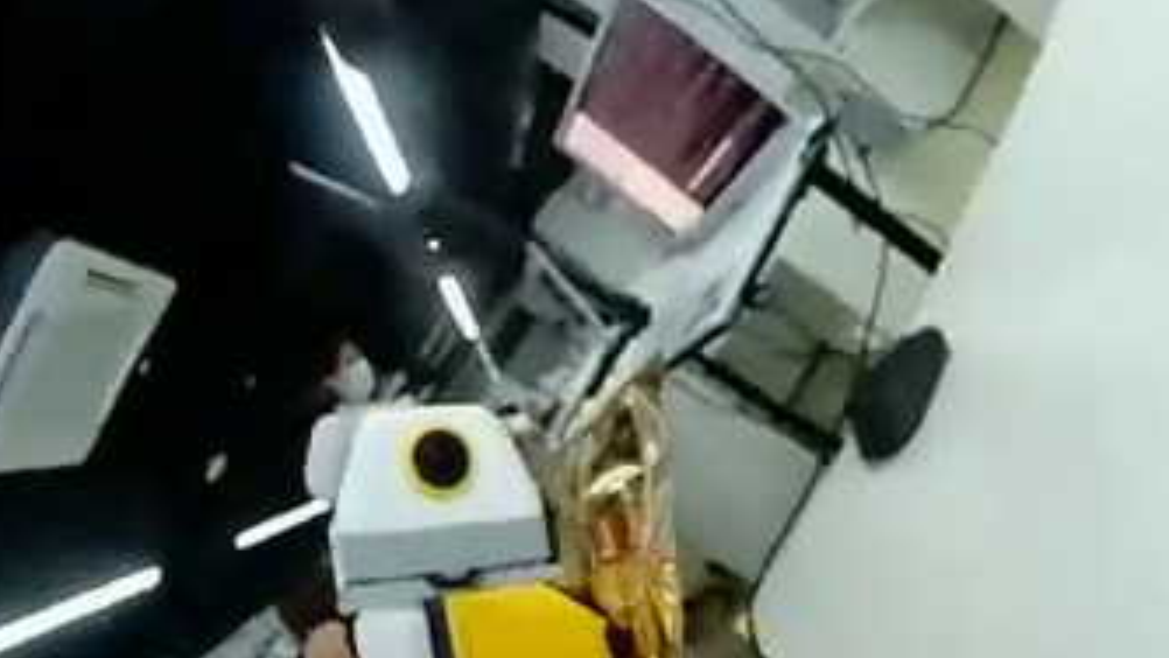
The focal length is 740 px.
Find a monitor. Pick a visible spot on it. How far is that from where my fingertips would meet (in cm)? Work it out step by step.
Where the fingertips would meet: at (702, 637), depth ≈ 12.8 cm
Monitor: at (666, 120), depth ≈ 80.2 cm
Ahead = object depth - fingertip depth = 80.2 - 12.8 = 67.4 cm
Right of the fingertips ≈ 1.7 cm
Down from the fingertips ≈ -29.5 cm
Total distance = √(ahead² + right² + down²) = √(67.4² + 1.7² + (-29.5)²) = 73.6 cm
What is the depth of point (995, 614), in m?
0.267
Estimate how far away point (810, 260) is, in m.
1.978
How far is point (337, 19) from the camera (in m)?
0.866
